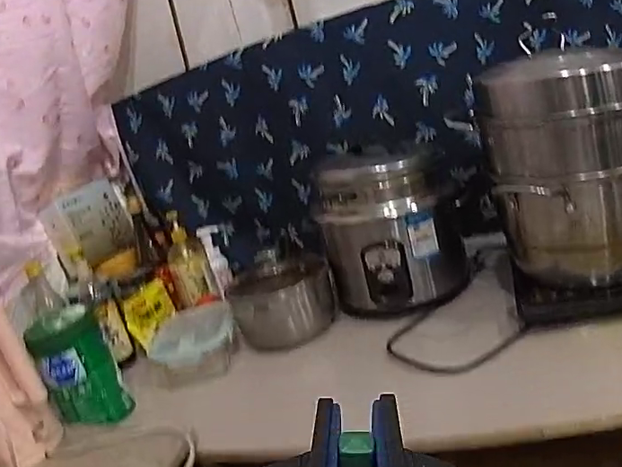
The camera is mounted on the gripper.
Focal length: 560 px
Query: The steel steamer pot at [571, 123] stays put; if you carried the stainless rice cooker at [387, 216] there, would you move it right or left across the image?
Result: Right.
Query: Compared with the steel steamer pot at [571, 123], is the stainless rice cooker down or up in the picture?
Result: Down.
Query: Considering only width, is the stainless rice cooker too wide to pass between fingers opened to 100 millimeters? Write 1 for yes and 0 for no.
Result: 1
